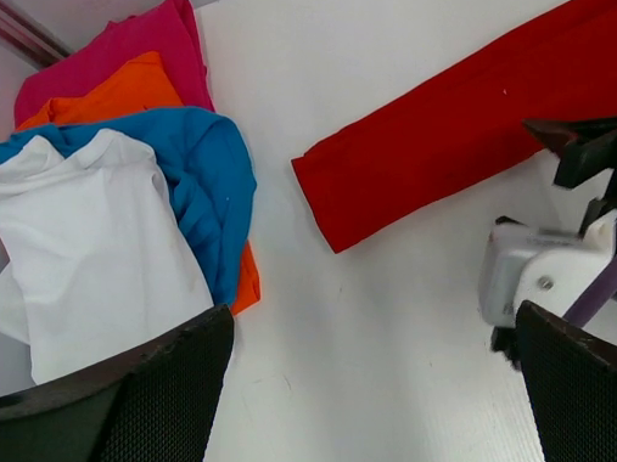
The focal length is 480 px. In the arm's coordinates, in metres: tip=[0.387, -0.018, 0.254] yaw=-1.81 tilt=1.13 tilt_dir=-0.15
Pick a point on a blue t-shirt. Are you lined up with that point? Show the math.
Blue t-shirt: at (198, 145)
Where the gripper would land if it went straight down: (432, 350)
Gap right in the image: about -0.191 m
Gap up in the image: about 0.175 m
Image right, in the arm's axes = (cos(yaw), sin(yaw)) = (cos(-1.81), sin(-1.81)) = (-0.237, -0.972)
Image up, in the arm's axes = (-sin(yaw), cos(yaw)) = (0.972, -0.237)
Move = gap right * image right + gap up * image up = -0.191 * (-0.237, -0.972) + 0.175 * (0.972, -0.237) = (0.215, 0.144) m
Goal = tip + move = (0.387, -0.018) + (0.215, 0.144) = (0.602, 0.126) m
Distance to move = sqrt(0.215^2 + 0.144^2) = 0.259 m
Lined up (within 0.02 m)? 0.259 >= 0.02, so no
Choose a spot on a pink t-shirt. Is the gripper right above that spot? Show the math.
Pink t-shirt: at (167, 29)
Where the gripper would land if it went straight down: (432, 350)
Gap right in the image: about -0.230 m
Gap up in the image: about 0.294 m
Image right, in the arm's axes = (cos(yaw), sin(yaw)) = (cos(-1.81), sin(-1.81)) = (-0.237, -0.972)
Image up, in the arm's axes = (-sin(yaw), cos(yaw)) = (0.972, -0.237)
Move = gap right * image right + gap up * image up = -0.230 * (-0.237, -0.972) + 0.294 * (0.972, -0.237) = (0.340, 0.154) m
Goal = tip + move = (0.387, -0.018) + (0.340, 0.154) = (0.727, 0.136) m
Distance to move = sqrt(0.340^2 + 0.154^2) = 0.373 m
Lined up (within 0.02 m)? 0.373 >= 0.02, so no
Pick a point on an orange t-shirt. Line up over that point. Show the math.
Orange t-shirt: at (139, 86)
Where the gripper would land if it went straight down: (432, 350)
Gap right in the image: about -0.252 m
Gap up in the image: about 0.237 m
Image right, in the arm's axes = (cos(yaw), sin(yaw)) = (cos(-1.81), sin(-1.81)) = (-0.237, -0.972)
Image up, in the arm's axes = (-sin(yaw), cos(yaw)) = (0.972, -0.237)
Move = gap right * image right + gap up * image up = -0.252 * (-0.237, -0.972) + 0.237 * (0.972, -0.237) = (0.290, 0.189) m
Goal = tip + move = (0.387, -0.018) + (0.290, 0.189) = (0.677, 0.171) m
Distance to move = sqrt(0.290^2 + 0.189^2) = 0.346 m
Already lined up (within 0.02 m)? 0.346 >= 0.02, so no
